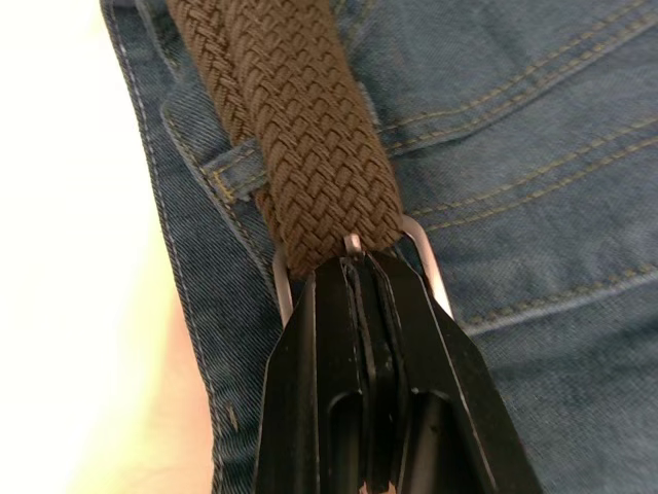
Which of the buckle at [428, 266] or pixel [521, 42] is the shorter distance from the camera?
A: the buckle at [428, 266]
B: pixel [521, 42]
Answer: A
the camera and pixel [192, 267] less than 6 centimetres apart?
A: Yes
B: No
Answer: B
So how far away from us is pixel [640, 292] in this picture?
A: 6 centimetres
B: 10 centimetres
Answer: B
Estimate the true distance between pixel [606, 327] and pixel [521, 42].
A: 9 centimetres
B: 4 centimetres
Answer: A
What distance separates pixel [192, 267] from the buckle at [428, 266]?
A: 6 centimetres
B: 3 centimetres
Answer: A
